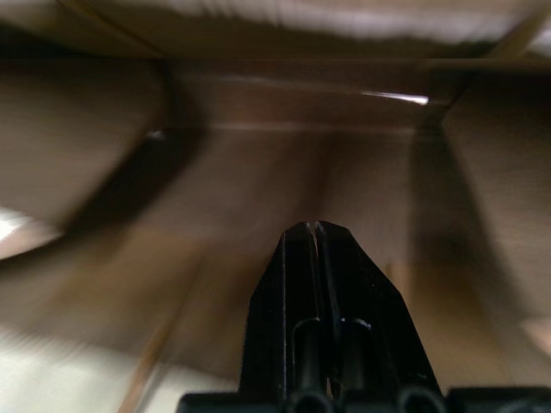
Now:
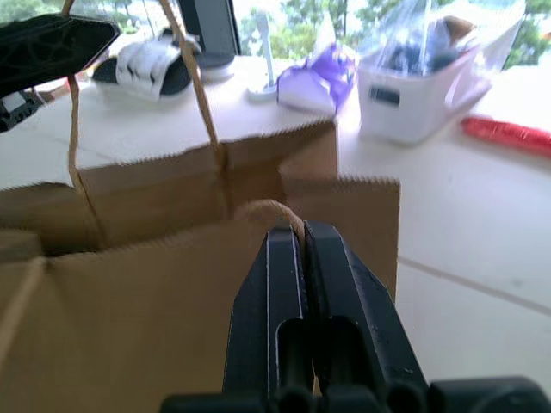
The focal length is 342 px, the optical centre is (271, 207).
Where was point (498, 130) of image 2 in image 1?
out of view
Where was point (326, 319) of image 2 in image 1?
on the gripper
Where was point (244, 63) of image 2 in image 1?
out of view
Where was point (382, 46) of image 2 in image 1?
out of view
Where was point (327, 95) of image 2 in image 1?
out of view
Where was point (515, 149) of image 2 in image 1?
out of view
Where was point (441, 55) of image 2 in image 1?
out of view
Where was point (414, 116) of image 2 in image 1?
out of view
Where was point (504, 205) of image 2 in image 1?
out of view
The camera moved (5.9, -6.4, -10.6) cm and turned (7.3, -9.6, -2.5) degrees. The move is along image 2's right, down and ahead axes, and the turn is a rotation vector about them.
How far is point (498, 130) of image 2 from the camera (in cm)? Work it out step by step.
Match in image 1: out of view, so can't triangulate
Estimated depth ≈ 36.6 cm
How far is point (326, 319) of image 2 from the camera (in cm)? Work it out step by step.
Match in image 1: it moves with the camera, so can't triangulate
Estimated depth ≈ 6.2 cm
